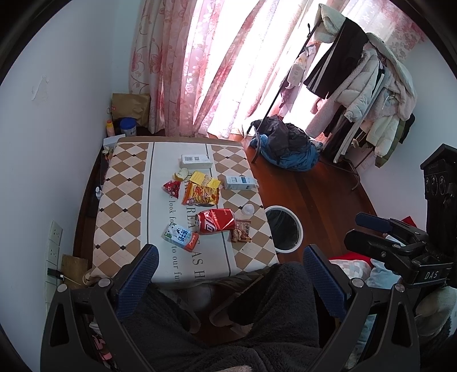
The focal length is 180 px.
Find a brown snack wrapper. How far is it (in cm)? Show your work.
Position in the image: (241, 230)
Endpoints: (231, 230), (249, 230)
Span in the image = 249 - 231 = 18 px
Actual span: about 5.8 cm
Depth = focal length * actual span / span in the image = 180 * 5.8 / 18 = 58.0 cm
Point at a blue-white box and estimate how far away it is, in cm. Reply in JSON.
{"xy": [239, 182], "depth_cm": 62.8}
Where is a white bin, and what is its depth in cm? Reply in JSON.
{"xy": [297, 229], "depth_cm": 85.3}
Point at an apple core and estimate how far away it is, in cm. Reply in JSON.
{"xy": [181, 174], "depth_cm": 60.6}
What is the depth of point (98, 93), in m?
0.747
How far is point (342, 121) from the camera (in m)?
1.236
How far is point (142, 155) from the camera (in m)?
0.611
